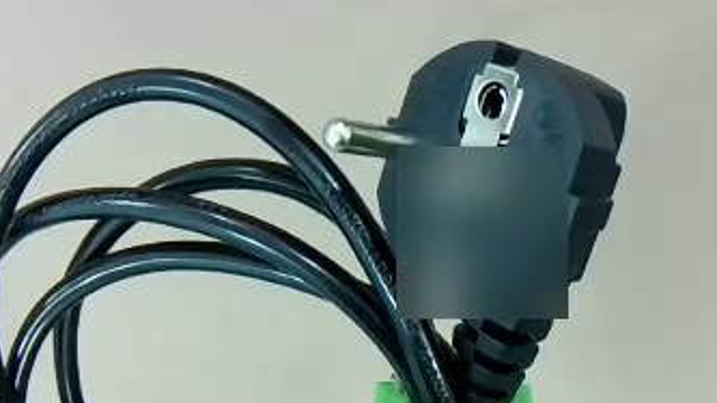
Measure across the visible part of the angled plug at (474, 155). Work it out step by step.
Physical span ~ 3.9 cm
Endpoints: (466, 320), (480, 42)
Span in pixels = sqrt((480 - 466)**2 + (320 - 42)**2) = 278 px
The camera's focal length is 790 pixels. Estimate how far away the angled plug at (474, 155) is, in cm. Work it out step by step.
Distance from the camera = focal length * physical span / span in pixels = 790 * 3.9 / 278 = 11.1 cm
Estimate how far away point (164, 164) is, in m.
0.368
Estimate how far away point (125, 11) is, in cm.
34.4
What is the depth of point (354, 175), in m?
0.367
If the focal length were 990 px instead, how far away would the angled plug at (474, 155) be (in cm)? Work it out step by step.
Distance from the camera = focal length * physical span / span in pixels = 990 * 3.9 / 278 = 13.9 cm
